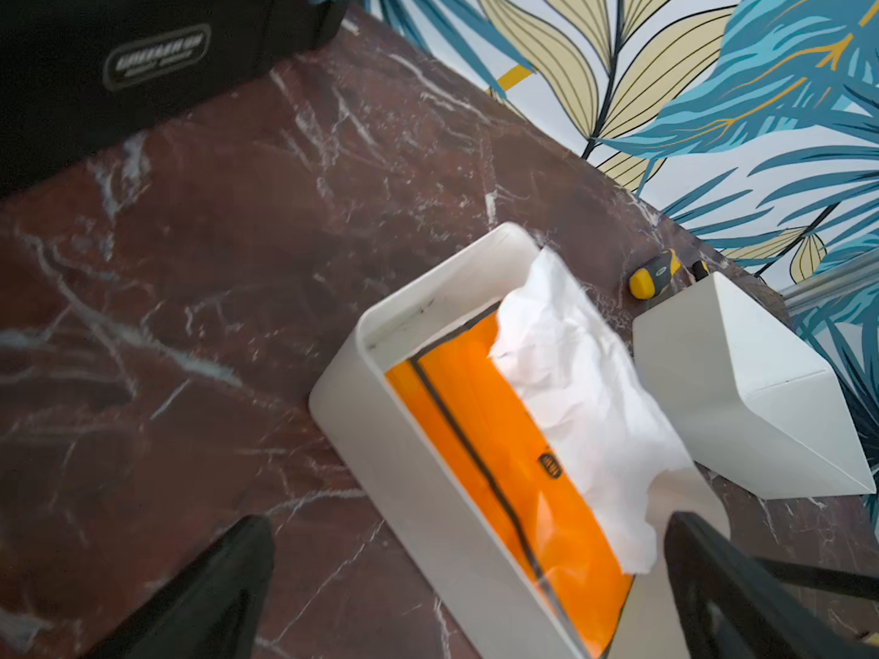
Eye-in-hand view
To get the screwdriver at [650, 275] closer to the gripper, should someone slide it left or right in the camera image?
left
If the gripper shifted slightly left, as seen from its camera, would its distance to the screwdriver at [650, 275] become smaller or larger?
larger
